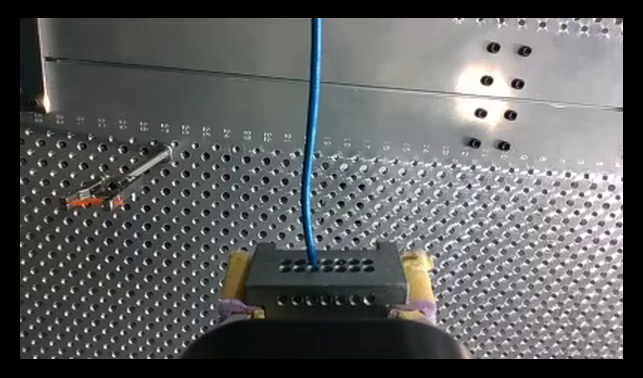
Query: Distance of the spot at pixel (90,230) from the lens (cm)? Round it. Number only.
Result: 47
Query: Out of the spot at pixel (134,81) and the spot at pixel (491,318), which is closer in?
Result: spot at pixel (134,81)
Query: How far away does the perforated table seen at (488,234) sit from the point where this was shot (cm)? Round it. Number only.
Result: 48
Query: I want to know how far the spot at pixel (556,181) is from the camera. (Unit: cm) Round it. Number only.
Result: 47
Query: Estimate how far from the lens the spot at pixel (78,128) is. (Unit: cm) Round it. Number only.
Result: 44
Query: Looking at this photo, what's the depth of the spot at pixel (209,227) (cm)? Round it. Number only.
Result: 47
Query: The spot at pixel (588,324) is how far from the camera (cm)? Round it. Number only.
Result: 52
